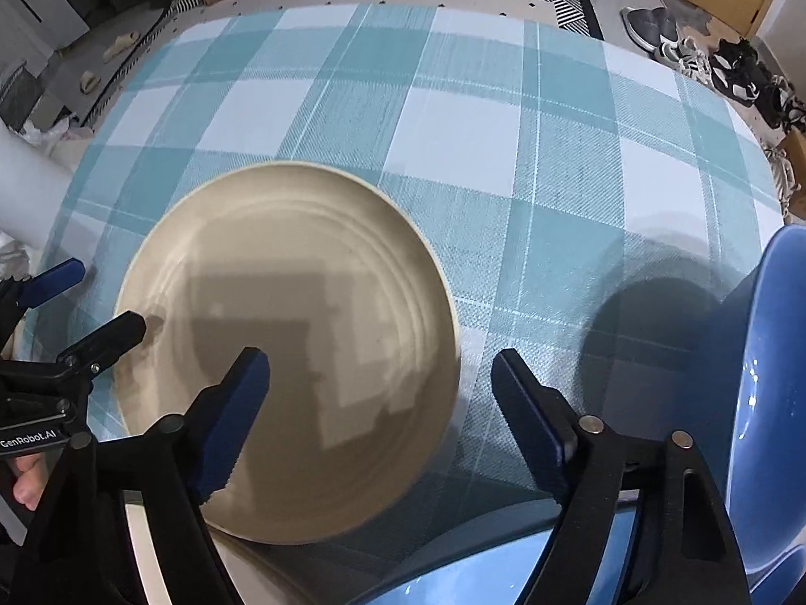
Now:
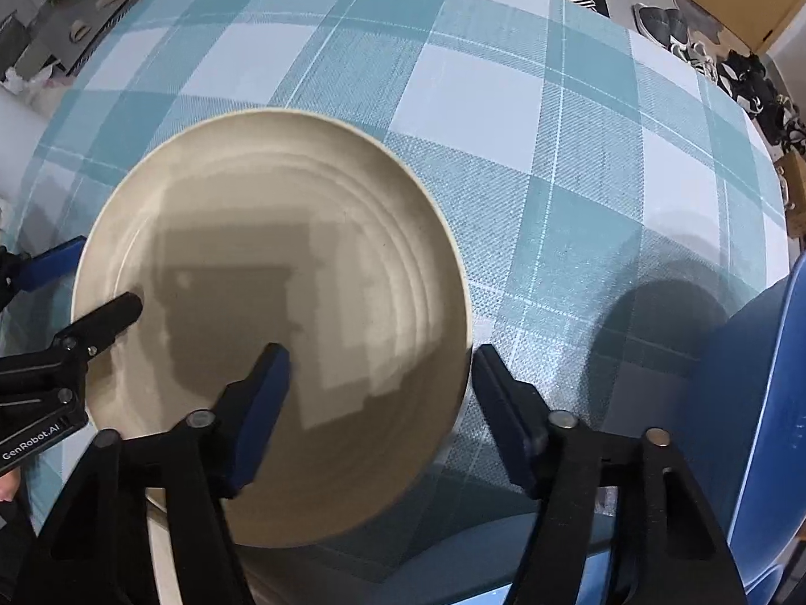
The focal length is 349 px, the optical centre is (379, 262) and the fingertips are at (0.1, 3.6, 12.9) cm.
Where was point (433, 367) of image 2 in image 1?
[429, 382]
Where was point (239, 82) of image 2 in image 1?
[247, 137]
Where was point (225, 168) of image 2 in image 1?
[243, 215]
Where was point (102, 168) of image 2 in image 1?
[130, 218]
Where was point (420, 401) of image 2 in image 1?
[420, 411]
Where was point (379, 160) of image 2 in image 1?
[374, 201]
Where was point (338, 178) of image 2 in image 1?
[340, 218]
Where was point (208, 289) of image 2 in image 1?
[236, 319]
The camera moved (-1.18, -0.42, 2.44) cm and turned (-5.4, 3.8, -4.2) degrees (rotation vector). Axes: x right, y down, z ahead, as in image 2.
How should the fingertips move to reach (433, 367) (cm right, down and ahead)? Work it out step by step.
In image 1: (429, 382)
Lens distortion: small
Corrected for the turn = (429, 382) rotated by (5.4, -3.8, 4.2) degrees = (397, 348)
Shift in x = 397 - 433 = -36 px
Pixels from centre = 397 - 379 = 18 px
Depth = (focal length * move right - pixels from centre * move ahead) / shift = (349 * (-1.18) - 18 * 2.44) / (-36) = (-411.82 - 43.92) / (-36) = -455.74 / (-36) = 12.7 cm
Right of the camera ≈ 2.0 cm
Down from the camera ≈ 4.0 cm
Offset = (right, down, depth) - fingertips = (2.0, 4.0, 12.7) - (0.1, 3.6, 12.9) = (1.9, 0.4, -0.2) cm
Between the fingers? yes
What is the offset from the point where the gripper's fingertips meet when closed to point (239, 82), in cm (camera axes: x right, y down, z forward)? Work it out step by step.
In image 1: (247, 137)
Lens distortion: too large to triangulate
Estimated depth ≈ 19.2 cm
Right of the camera ≈ -9.1 cm
Down from the camera ≈ -11.7 cm
Offset = (right, down, depth) - fingertips = (-9.1, -11.7, 19.2) - (0.1, 3.6, 12.9) = (-9.2, -15.3, 6.3) cm
Between the fingers? no
